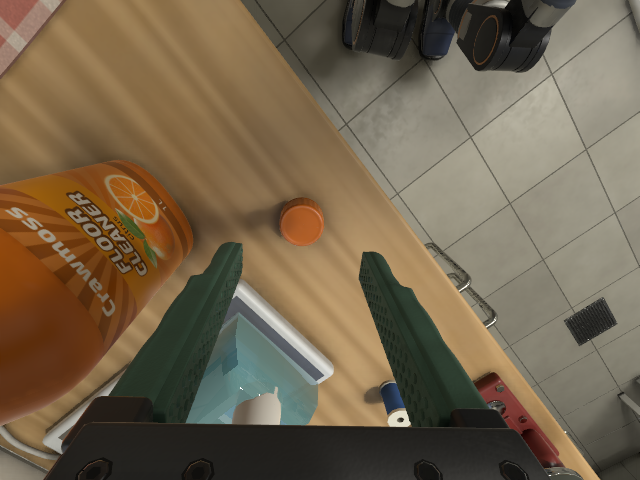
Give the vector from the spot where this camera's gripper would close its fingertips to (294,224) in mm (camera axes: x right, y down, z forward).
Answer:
(-12, -25, 99)

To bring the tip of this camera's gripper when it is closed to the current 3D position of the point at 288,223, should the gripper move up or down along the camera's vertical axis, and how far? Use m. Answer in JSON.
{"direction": "up", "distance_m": 0.026}

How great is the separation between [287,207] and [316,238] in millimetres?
37

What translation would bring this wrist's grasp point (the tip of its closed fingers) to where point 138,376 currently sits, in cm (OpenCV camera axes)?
(-3.5, 2.2, -9.2)

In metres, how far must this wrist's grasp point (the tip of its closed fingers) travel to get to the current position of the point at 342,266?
0.147

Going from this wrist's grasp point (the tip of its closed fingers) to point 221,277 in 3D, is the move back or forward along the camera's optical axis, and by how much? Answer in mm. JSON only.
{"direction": "back", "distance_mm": 42}

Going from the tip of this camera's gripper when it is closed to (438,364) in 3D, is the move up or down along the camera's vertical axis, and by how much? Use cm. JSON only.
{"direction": "down", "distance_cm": 2.5}

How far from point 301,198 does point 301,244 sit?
42 mm

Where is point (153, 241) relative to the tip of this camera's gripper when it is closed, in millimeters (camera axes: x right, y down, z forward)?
(-107, -10, 50)

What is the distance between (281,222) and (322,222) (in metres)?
0.035

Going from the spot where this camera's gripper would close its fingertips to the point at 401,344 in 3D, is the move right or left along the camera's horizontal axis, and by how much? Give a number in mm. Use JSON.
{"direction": "right", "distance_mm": 36}

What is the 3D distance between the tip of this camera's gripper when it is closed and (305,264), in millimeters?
140

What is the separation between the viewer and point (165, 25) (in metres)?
0.230

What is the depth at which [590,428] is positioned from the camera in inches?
70.10

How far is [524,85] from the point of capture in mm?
1099

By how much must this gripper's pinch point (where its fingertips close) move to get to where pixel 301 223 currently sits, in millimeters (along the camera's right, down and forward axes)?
(-6, -26, 99)

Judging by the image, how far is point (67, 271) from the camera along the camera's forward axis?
0.479 ft

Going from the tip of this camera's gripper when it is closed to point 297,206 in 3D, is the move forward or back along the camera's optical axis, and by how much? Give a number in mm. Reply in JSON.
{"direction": "forward", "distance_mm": 93}

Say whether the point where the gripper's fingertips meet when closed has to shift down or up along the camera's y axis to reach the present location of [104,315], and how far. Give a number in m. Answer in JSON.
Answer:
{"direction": "down", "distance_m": 0.026}

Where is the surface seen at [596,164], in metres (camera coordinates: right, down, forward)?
(1.082, -0.295, 1.218)
